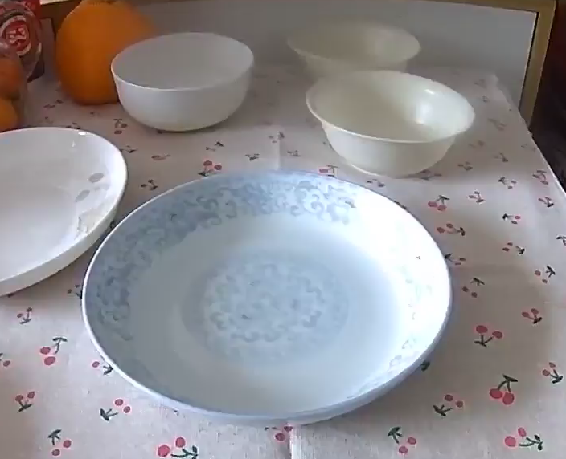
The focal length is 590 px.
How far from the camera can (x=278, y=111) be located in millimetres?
492

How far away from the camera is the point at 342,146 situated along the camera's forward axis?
1.301ft

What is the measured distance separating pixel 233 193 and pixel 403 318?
0.129m

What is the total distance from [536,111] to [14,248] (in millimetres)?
768

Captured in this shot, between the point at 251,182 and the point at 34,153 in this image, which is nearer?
the point at 251,182

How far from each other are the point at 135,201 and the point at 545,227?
0.267 metres

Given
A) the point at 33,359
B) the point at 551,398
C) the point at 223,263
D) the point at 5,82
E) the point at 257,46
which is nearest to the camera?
the point at 551,398

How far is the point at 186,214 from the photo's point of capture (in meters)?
0.347

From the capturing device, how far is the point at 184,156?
43.5 cm

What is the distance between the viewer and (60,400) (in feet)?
0.864

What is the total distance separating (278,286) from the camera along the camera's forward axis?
31.4cm

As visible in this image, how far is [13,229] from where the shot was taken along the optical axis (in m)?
0.369

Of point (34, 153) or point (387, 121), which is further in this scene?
point (387, 121)

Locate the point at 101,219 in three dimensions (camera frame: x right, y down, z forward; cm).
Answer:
(-10.2, -0.8, 33.2)

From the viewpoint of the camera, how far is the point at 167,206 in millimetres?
340

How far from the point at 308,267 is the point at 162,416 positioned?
0.381 ft

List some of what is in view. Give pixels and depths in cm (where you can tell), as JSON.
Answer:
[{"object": "white bowl", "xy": [182, 79]}, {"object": "white plate", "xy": [1, 211], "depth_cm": 38.6}, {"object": "cream bowl", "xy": [391, 119], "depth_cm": 45.5}]

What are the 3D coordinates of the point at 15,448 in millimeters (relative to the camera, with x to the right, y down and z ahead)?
(-123, 95, 240)
